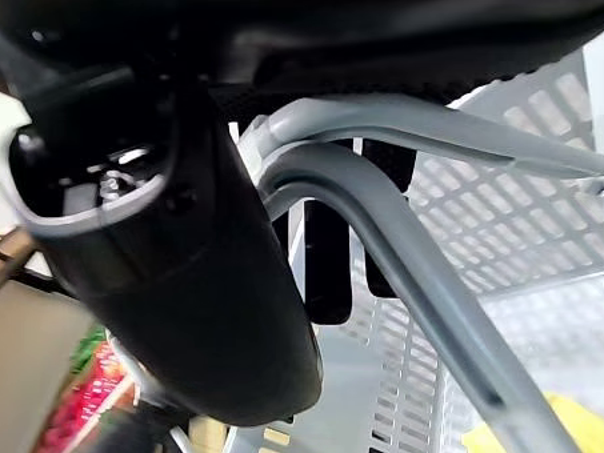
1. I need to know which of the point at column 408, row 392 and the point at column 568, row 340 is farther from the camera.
point at column 408, row 392
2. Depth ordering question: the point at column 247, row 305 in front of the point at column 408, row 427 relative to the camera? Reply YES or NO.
YES
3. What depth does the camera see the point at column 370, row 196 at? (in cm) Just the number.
7.5
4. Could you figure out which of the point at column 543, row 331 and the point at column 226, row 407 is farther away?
point at column 543, row 331
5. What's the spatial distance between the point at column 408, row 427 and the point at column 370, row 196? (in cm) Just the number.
33.0
